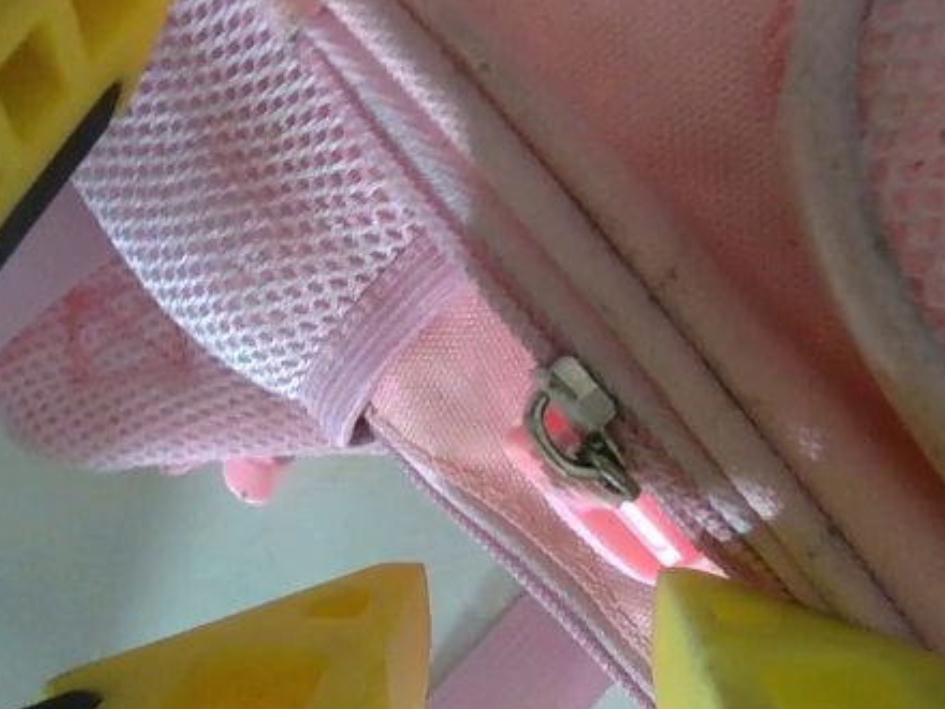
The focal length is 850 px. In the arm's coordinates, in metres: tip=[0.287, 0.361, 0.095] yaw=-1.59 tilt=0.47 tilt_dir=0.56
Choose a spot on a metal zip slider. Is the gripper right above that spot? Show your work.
Metal zip slider: at (568, 389)
Going straight down, the gripper lands at: (587, 538)
Offset right in the picture: about 0.004 m
Offset up in the picture: about 0.025 m
Picture right, in the arm's axes = (cos(yaw), sin(yaw)) = (cos(-1.59), sin(-1.59)) = (-0.019, -1.000)
Picture up, in the arm's axes = (-sin(yaw), cos(yaw)) = (1.000, -0.019)
Move = offset right * picture right + offset up * picture up = 0.004 * (-0.019, -1.000) + 0.025 * (1.000, -0.019) = (0.025, -0.004) m
Target = tip + move = (0.287, 0.361) + (0.025, -0.004) = (0.312, 0.357) m
Length of the move = sqrt(0.025^2 + (-0.004)^2) = 0.025 m
Lined up (within 0.02 m)? 0.025 >= 0.02, so no
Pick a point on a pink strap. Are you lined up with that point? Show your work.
Pink strap: at (525, 686)
Going straight down, the gripper lands at: (587, 538)
Offset right in the picture: about -0.025 m
Offset up in the picture: about -0.054 m
Picture right, in the arm's axes = (cos(yaw), sin(yaw)) = (cos(-1.59), sin(-1.59)) = (-0.019, -1.000)
Picture up, in the arm's axes = (-sin(yaw), cos(yaw)) = (1.000, -0.019)
Move = offset right * picture right + offset up * picture up = -0.025 * (-0.019, -1.000) + (-0.054) * (1.000, -0.019) = (-0.054, 0.026) m
Target = tip + move = (0.287, 0.361) + (-0.054, 0.026) = (0.233, 0.387) m
Length of the move = sqrt((-0.054)^2 + 0.026^2) = 0.060 m
Lined up (within 0.02 m)? 0.060 >= 0.02, so no
